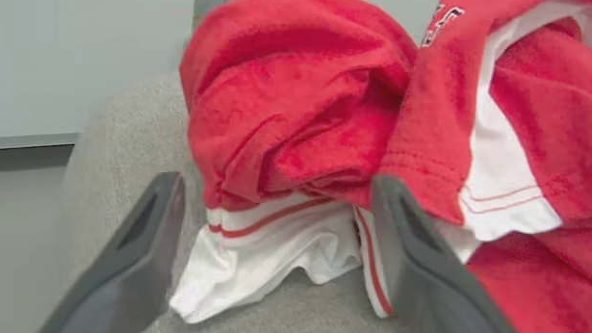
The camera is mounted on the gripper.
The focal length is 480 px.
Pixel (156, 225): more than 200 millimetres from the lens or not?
nope
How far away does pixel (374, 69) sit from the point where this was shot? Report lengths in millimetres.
188 millimetres
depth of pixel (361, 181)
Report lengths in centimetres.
18.3 centimetres
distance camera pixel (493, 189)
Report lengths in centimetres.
17.3 centimetres
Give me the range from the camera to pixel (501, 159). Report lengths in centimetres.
17.8 centimetres
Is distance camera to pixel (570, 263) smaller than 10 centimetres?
nope
